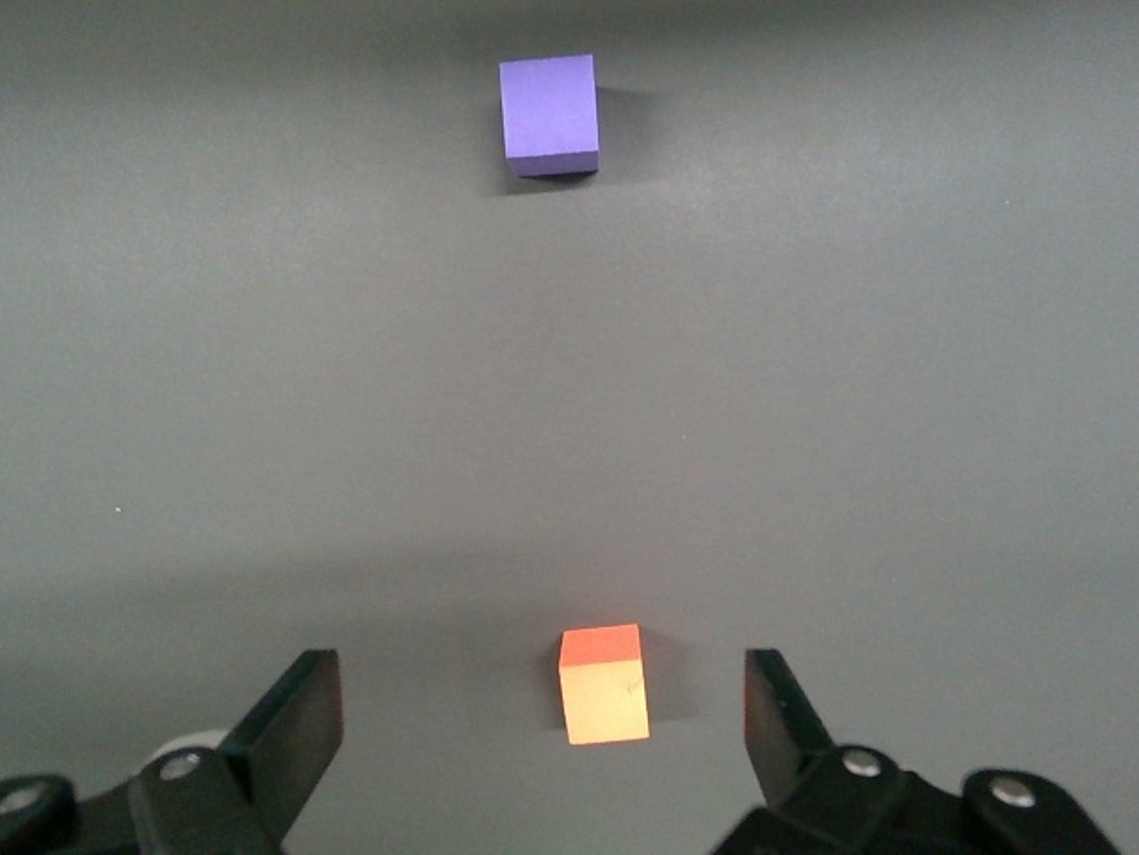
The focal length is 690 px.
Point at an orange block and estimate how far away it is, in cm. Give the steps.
Position in the image: (598, 667)
Edges: (596, 627), (608, 741)
Apparent span = √((608 − 596)² + (741 − 627)²) = 115 px
Physical span ≈ 8.4 cm
Depth = focal length × physical span / apparent span = 690 × 8.4 / 115 = 50.4 cm
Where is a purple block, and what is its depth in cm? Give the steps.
Position in the image: (547, 93)
Edges: (504, 119), (595, 113)
Apparent span = √((595 − 504)² + (119 − 113)²) = 91 px
Physical span ≈ 5.9 cm
Depth = focal length × physical span / apparent span = 690 × 5.9 / 91 = 44.7 cm
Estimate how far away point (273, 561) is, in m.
0.564
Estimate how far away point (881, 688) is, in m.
0.557
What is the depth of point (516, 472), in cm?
54.3
